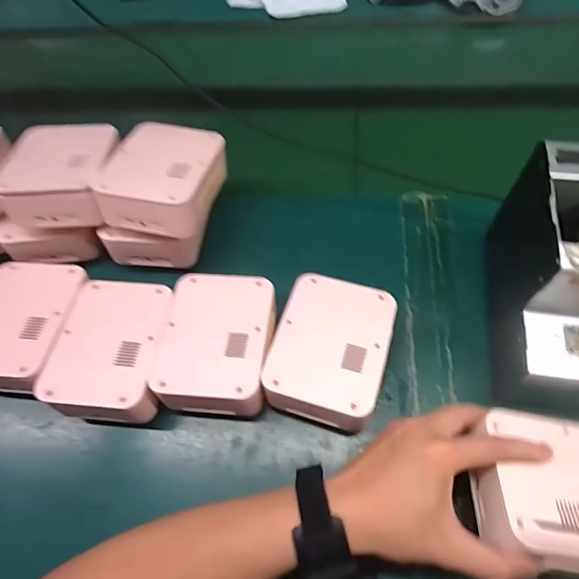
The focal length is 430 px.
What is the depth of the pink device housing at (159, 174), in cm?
44.2
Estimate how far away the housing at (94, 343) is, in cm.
41.1
